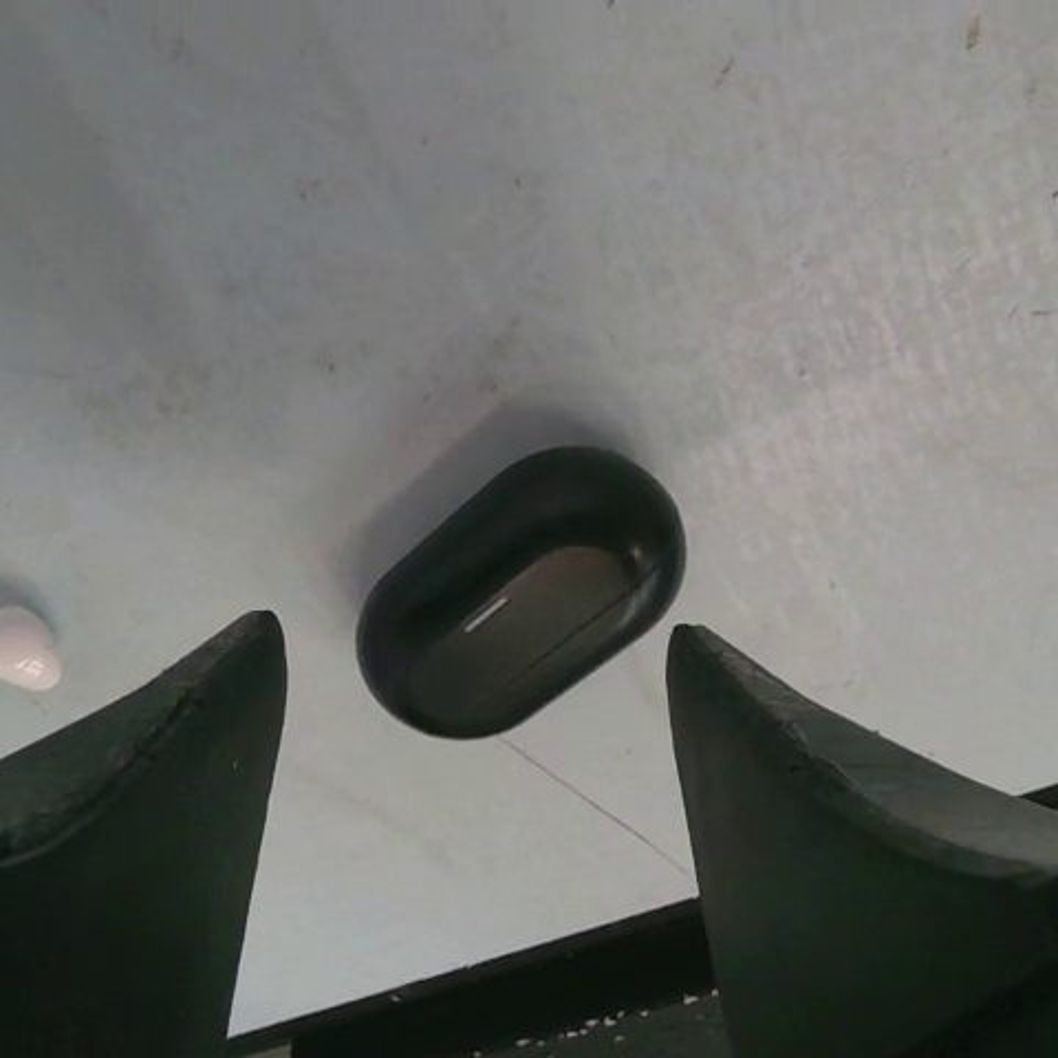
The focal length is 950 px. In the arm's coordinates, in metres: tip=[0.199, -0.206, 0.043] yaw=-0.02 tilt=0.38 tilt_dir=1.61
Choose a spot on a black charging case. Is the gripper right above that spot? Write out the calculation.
Black charging case: pixel (536, 583)
Spot straight below the gripper: (469, 595)
Offset right in the image ≈ 0.012 m
Offset up in the image ≈ 0.002 m
Image right, in the arm's axes = (cos(yaw), sin(yaw)) = (cos(-0.02), sin(-0.02)) = (1.000, -0.020)
Image up, in the arm's axes = (-sin(yaw), cos(yaw)) = (0.020, 1.000)
Move = offset right × image right + offset up × image up = 0.012 × (1.000, -0.020) + 0.002 × (0.020, 1.000) = (0.012, 0.002) m
Goal = tip + move = (0.199, -0.206) + (0.012, 0.002) = (0.211, -0.204) m
Length of the move = √(0.012² + 0.002²) = 0.012 m
Lined up (within 0.02 m)? 0.012 < 0.02, so yes
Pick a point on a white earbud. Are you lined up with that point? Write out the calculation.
White earbud: pixel (5, 655)
Spot straight below the gripper: (469, 595)
Offset right in the image ≈ -0.092 m
Offset up in the image ≈ -0.024 m
Image right, in the arm's axes = (cos(yaw), sin(yaw)) = (cos(-0.02), sin(-0.02)) = (1.000, -0.020)
Image up, in the arm's axes = (-sin(yaw), cos(yaw)) = (0.020, 1.000)
Move = offset right × image right + offset up × image up = -0.092 × (1.000, -0.020) + (-0.024) × (0.020, 1.000) = (-0.092, -0.022) m
Goal = tip + move = (0.199, -0.206) + (-0.092, -0.022) = (0.107, -0.228) m
Length of the move = √((-0.092)² + (-0.022)²) = 0.095 m
Lined up (within 0.02 m)? 0.095 ≥ 0.02, so no
